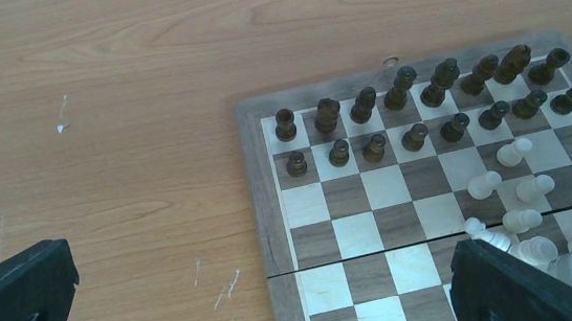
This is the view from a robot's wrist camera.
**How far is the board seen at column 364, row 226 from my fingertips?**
21.7 centimetres.

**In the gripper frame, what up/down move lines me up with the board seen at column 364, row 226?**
12.3 centimetres down.

